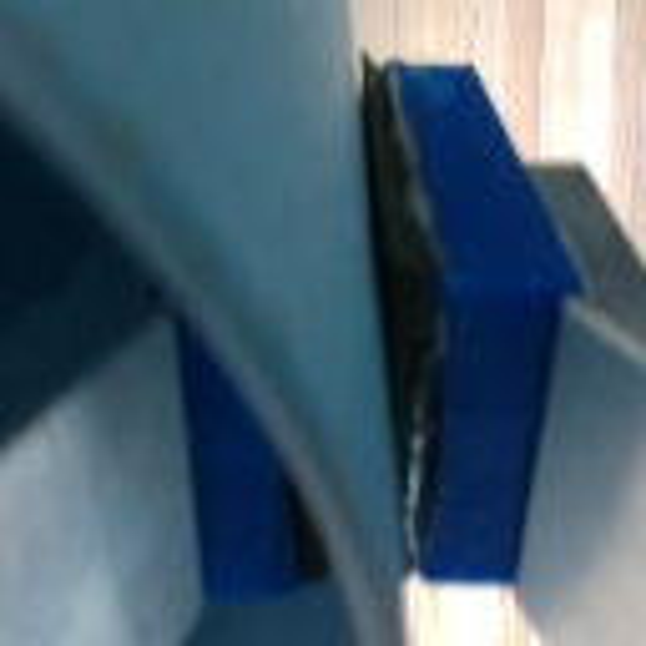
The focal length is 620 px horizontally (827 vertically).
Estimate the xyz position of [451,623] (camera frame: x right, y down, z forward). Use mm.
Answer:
(147, 261, 725)

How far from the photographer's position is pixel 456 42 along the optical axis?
61.1 centimetres

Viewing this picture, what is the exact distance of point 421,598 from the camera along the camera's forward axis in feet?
2.36

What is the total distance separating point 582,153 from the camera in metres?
0.62

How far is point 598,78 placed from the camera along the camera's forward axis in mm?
611

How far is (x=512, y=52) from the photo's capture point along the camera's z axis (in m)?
0.61

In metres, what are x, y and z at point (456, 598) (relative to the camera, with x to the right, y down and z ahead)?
(0.152, 0.238, 0.719)

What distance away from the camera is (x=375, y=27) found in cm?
61.2

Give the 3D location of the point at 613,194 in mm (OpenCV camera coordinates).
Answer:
(290, -95, 631)

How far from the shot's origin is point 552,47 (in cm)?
60.8

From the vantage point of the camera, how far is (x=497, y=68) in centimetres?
61.4

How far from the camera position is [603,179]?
629 millimetres
